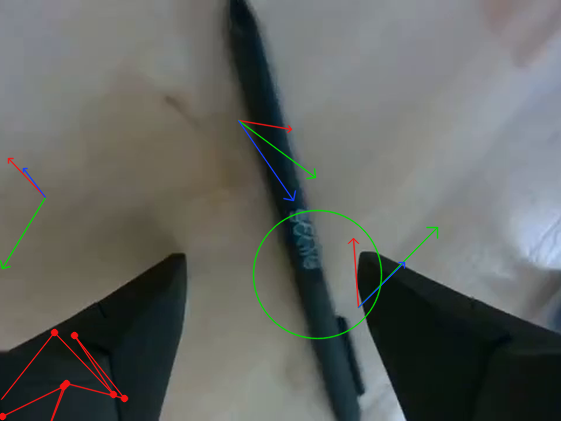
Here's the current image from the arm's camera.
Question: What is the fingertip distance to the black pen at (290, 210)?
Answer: Roughly 2.1 centimeters

